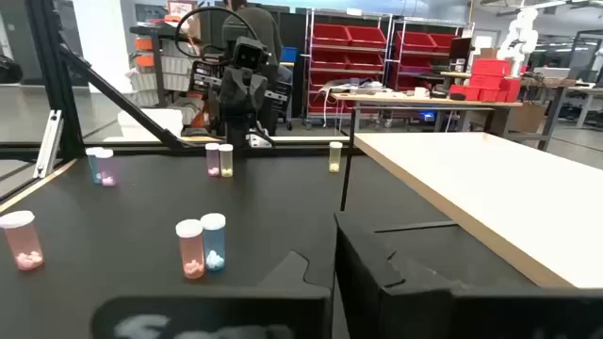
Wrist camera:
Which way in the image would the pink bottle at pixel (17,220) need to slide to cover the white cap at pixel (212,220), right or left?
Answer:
Right
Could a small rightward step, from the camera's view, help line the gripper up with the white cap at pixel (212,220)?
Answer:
No
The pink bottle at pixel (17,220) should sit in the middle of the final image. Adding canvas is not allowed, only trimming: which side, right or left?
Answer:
Right
